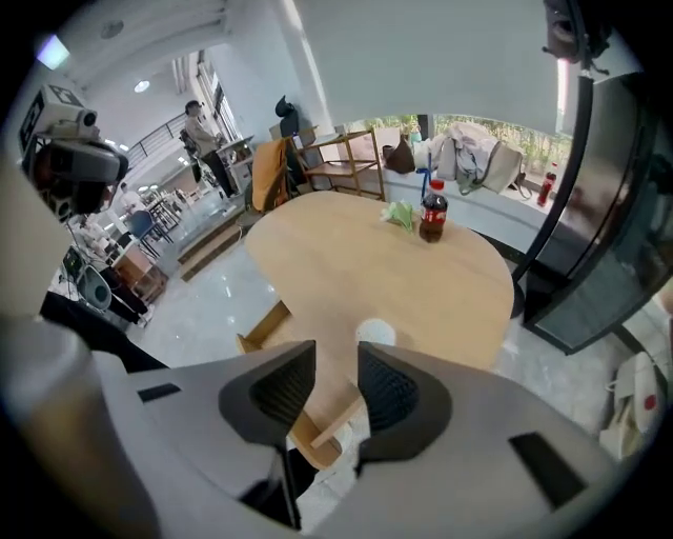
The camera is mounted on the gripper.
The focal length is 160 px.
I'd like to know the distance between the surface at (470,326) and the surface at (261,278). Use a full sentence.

The distance from the surface at (470,326) to the surface at (261,278) is 126.0 cm.

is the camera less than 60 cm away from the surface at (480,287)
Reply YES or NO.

YES

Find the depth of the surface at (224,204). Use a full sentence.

The estimated depth of the surface at (224,204) from the camera is 210.0 cm.

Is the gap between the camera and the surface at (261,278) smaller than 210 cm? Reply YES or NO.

YES

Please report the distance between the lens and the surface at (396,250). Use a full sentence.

The distance between the camera and the surface at (396,250) comes out to 40.7 cm.

